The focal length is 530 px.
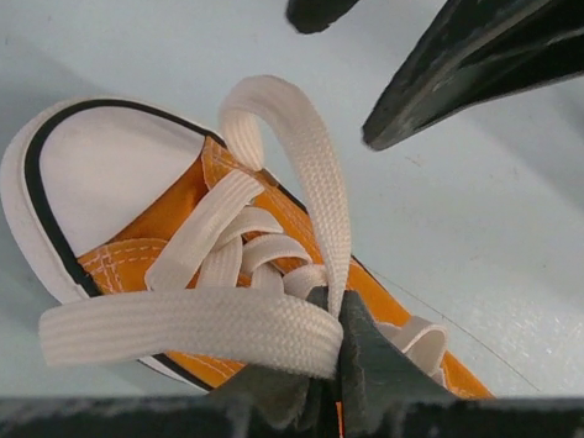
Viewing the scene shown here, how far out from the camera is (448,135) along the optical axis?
0.979ft

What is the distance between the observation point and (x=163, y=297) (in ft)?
0.284

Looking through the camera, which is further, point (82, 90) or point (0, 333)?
point (82, 90)

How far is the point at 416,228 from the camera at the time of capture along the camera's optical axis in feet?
0.898

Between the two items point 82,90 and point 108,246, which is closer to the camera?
point 108,246

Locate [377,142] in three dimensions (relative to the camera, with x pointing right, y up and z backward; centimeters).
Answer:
(2.2, 2.0, -13.6)

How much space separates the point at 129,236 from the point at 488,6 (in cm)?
12.5

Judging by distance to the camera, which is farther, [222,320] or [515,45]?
[515,45]

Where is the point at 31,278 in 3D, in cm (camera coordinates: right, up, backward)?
(-9.4, -2.2, -20.1)

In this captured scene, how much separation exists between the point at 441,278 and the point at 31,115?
20.0 centimetres

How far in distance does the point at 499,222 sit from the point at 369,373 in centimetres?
24.0

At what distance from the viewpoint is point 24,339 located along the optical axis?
0.639 feet

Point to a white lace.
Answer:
[187, 325]

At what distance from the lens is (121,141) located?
0.598 feet

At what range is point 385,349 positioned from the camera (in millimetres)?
97

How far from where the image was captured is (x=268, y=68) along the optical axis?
0.861ft

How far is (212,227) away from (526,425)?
5.74 inches

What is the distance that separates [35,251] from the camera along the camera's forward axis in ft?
0.578
